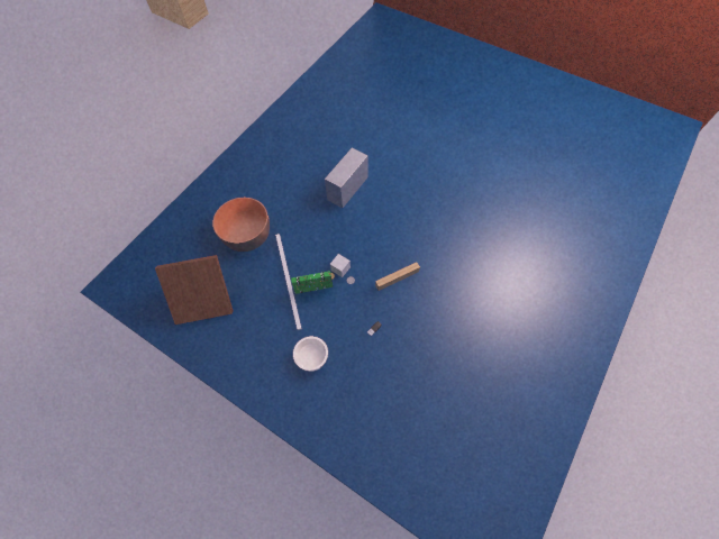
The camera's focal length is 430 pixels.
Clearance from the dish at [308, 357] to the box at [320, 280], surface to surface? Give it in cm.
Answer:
12.0 cm
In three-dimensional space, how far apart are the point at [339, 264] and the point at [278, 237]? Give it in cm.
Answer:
18.6 cm
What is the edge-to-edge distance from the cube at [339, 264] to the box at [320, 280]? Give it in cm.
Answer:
2.5 cm
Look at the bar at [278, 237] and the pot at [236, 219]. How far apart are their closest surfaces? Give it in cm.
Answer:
1.8 cm
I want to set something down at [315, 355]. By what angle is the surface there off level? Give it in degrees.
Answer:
0°
